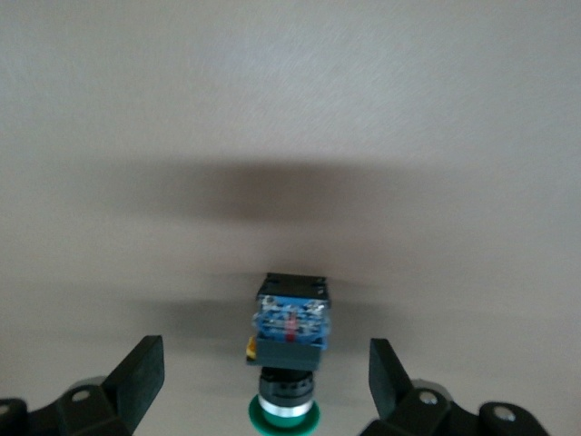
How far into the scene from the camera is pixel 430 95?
164 mm

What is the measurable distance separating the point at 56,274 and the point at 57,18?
0.426ft

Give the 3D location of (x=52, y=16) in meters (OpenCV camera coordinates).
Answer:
(-0.113, -0.095, 0.163)

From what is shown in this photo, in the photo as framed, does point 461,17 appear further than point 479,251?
No

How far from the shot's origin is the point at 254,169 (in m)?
0.175

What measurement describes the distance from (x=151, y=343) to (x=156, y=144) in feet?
0.310

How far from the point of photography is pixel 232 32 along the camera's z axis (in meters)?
0.162

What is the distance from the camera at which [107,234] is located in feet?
0.611

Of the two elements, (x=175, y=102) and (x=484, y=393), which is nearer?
(x=175, y=102)

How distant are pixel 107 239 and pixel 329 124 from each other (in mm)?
131

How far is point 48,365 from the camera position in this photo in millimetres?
207

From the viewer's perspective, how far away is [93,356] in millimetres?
204

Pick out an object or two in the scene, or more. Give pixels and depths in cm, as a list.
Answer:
- button (290, 339): 16.3 cm

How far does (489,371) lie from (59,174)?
25.6 cm

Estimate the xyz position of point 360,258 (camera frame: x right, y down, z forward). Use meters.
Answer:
(0.036, 0.020, 0.184)

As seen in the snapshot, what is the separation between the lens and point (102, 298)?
195 millimetres

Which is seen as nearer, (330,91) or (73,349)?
(330,91)

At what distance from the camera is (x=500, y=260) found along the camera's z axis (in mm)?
181
